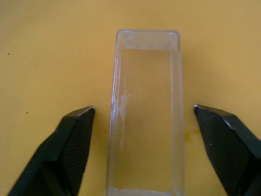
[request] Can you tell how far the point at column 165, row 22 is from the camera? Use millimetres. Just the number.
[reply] 110
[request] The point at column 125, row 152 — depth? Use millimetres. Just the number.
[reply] 93
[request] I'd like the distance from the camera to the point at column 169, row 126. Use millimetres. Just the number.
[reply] 96
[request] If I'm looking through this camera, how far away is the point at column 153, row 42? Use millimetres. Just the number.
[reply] 105
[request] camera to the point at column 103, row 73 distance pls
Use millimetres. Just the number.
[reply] 105
